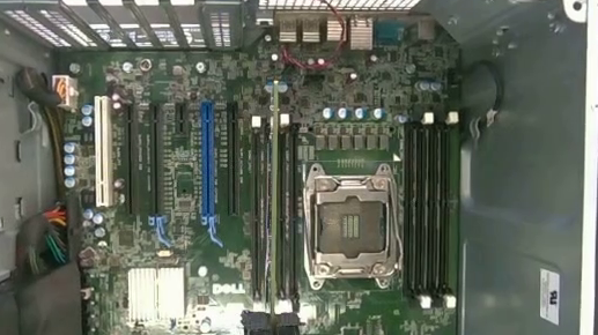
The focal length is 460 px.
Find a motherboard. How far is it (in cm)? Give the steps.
Pixel: (244, 179)
Opposite edges: (82, 208), (457, 200)
Apparent size = √((457 − 82)² + (208 − 200)²) = 375 px
Physical size ≈ 30.5 cm
Distance = focal length × physical size / apparent size = 460 × 30.5 / 375 = 37.4 cm
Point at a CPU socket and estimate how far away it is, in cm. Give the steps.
Pixel: (352, 236)
Opposite edges: (350, 176), (354, 277)
Apparent size = √((354 − 350)² + (277 − 176)²) = 101 px
Physical size ≈ 8.3 cm
Distance = focal length × physical size / apparent size = 460 × 8.3 / 101 = 37.8 cm
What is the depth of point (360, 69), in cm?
37.0
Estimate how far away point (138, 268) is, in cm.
36.9
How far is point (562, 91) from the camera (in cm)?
24.6
